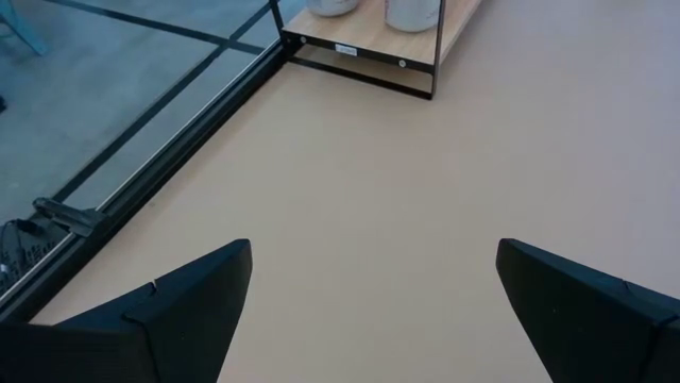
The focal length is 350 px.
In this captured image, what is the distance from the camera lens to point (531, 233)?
0.954 feet

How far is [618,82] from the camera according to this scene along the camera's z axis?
37.7cm

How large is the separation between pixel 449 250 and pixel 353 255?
0.082 metres

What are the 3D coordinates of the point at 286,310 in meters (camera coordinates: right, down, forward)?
(-0.046, 0.093, 0.280)

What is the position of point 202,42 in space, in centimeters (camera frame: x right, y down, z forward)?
(-81.4, -88.7, 198.0)

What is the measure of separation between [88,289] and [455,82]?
0.435 m

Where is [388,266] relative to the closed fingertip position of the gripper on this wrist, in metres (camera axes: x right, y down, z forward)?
(0.028, 0.041, 0.180)

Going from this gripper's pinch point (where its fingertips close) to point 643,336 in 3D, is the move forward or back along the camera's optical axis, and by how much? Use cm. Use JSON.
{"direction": "back", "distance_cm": 4.8}

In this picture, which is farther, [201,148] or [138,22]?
[138,22]

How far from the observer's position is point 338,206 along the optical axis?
0.327 m

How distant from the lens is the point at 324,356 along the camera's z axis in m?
0.258

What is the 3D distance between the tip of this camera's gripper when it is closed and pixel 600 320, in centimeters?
5.9

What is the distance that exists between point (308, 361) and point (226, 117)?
0.935 ft

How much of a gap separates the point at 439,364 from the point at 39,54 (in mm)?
2904

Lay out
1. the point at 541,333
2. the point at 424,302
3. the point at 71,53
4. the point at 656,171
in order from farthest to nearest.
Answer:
1. the point at 71,53
2. the point at 656,171
3. the point at 424,302
4. the point at 541,333

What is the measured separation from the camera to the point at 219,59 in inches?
73.42

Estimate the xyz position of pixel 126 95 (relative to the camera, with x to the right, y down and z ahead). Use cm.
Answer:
(-113.7, -52.6, 179.6)

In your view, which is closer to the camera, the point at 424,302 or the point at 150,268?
the point at 424,302

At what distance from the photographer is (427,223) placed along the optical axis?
0.307m

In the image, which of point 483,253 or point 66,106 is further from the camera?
point 66,106

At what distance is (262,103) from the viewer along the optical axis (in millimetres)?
416

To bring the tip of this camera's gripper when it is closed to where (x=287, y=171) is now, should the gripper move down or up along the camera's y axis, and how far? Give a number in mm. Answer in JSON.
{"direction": "up", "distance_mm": 43}

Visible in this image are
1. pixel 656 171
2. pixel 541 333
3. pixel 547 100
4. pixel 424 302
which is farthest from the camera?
pixel 547 100

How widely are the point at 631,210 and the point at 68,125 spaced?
7.236 ft

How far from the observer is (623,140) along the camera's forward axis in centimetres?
33.3

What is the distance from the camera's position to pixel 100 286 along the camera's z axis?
311mm

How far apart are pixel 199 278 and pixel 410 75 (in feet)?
1.196
